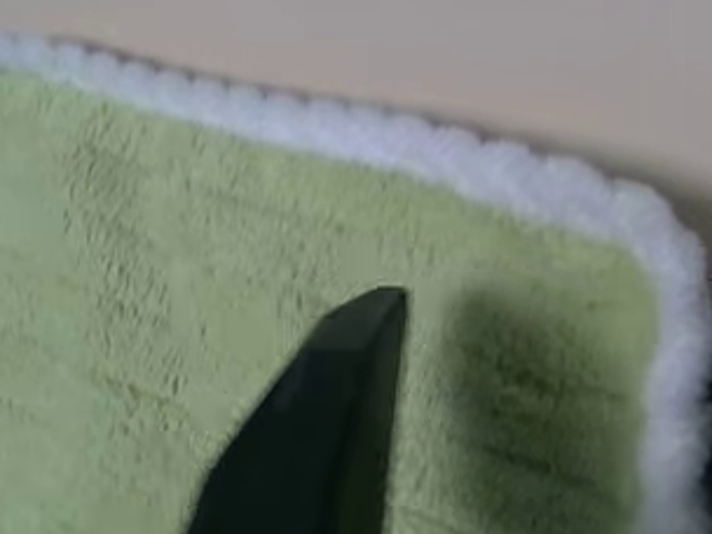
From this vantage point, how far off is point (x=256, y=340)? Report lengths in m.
0.152 m
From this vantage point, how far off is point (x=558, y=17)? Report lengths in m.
0.151 m
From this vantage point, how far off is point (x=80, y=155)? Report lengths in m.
0.192 m
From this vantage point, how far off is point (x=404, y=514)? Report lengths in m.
0.133 m
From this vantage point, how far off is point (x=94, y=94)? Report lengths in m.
0.195 m
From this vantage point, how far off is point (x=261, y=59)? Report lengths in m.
0.183 m
